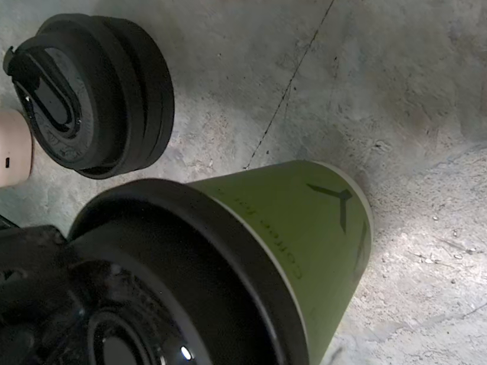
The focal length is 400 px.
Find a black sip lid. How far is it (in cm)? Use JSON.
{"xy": [90, 76], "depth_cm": 20.3}
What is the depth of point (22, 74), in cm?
22.0
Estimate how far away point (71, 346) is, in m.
0.110
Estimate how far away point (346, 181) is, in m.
0.182
